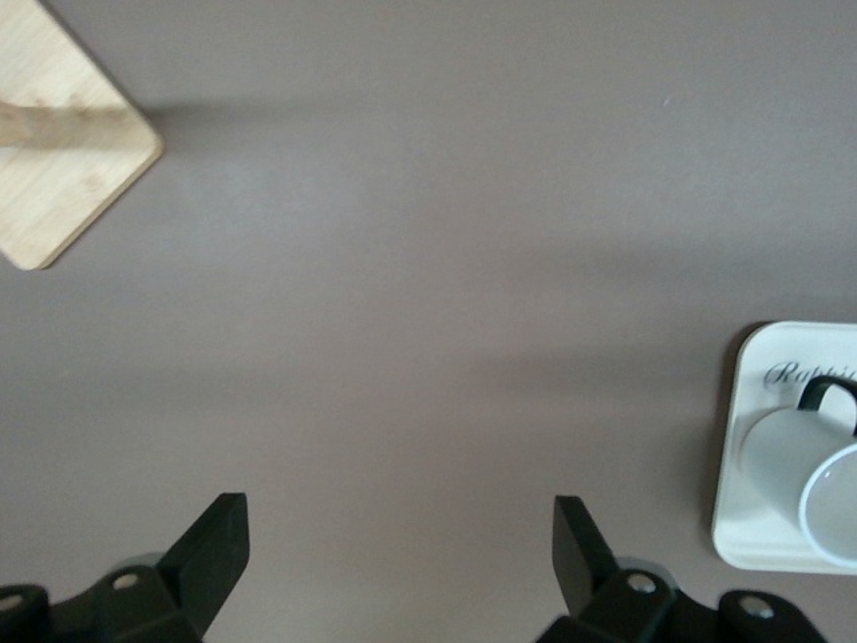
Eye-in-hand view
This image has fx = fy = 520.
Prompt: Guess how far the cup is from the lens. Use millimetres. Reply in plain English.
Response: 377 millimetres.

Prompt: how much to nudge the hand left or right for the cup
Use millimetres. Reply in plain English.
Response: 279 millimetres to the right or so.

